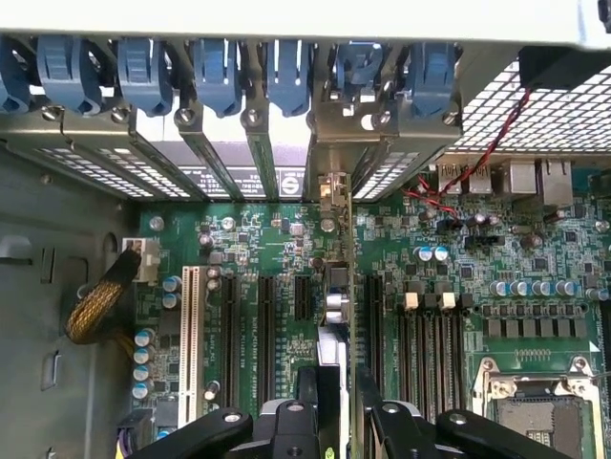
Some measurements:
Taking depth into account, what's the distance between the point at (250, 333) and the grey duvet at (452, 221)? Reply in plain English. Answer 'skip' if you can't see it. skip
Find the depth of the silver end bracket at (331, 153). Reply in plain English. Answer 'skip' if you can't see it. Close to 5.3 in.
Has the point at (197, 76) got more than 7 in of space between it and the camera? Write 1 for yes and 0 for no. 0
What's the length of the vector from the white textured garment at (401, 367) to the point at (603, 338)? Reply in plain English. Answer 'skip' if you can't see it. skip
